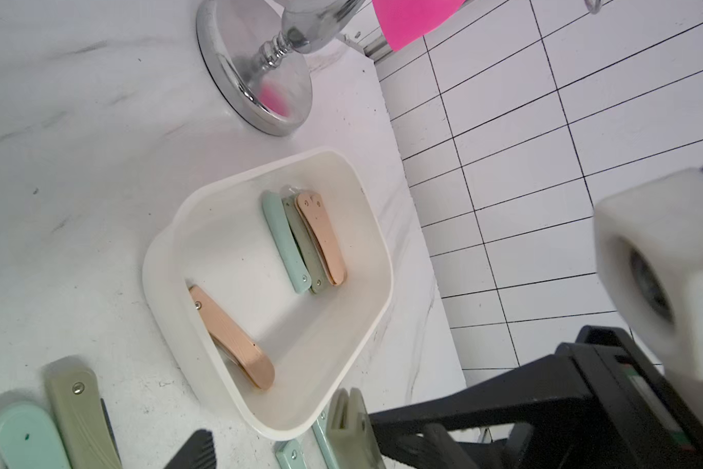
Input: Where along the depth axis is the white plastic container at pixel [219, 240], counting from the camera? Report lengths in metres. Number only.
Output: 0.29
